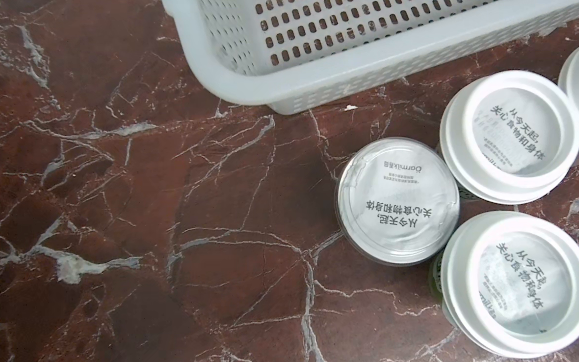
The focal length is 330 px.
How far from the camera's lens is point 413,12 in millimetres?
289

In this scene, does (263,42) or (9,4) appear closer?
(263,42)

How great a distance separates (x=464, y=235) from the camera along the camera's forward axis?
17.5cm

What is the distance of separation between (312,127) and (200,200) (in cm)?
10.5

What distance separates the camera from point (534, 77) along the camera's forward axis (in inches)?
7.25

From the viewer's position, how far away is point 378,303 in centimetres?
23.5

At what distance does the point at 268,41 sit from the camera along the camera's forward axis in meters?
0.29

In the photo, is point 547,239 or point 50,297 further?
point 50,297

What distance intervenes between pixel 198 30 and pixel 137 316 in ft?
0.63

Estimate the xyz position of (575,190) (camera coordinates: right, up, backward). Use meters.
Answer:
(0.218, -0.007, -0.245)

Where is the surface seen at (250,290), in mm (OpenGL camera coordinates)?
(-29, -77, -244)

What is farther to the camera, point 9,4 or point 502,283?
point 9,4

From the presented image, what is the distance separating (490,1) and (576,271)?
0.727 ft

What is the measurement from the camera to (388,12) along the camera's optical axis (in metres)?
0.28

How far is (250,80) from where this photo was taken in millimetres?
167

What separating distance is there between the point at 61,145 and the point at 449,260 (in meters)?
0.31

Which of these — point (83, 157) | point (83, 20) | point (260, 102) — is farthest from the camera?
point (83, 20)

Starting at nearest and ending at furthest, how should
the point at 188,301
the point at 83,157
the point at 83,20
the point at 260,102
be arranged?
the point at 260,102
the point at 188,301
the point at 83,157
the point at 83,20

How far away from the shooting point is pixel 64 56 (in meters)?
0.30

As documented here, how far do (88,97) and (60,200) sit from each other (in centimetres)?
8.5

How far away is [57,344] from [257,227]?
169 millimetres

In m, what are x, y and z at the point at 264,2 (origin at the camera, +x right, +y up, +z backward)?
(-0.021, 0.143, -0.296)

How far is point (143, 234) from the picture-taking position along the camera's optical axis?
0.26m
